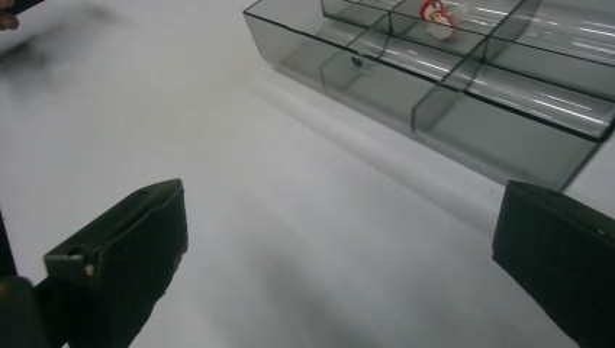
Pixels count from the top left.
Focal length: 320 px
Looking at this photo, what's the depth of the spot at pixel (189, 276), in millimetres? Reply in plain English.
The spot at pixel (189, 276) is at a depth of 146 millimetres.
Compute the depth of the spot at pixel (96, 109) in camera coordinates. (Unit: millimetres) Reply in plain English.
The z-distance from the camera to the spot at pixel (96, 109) is 251 millimetres.
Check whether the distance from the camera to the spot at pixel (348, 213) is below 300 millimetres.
Yes
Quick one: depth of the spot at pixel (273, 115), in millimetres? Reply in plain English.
Seen from the camera, the spot at pixel (273, 115) lies at a depth of 196 millimetres.
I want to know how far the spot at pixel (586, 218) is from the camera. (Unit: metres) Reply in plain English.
The spot at pixel (586, 218) appears at a camera distance of 0.066 metres.
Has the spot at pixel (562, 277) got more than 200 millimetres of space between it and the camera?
No
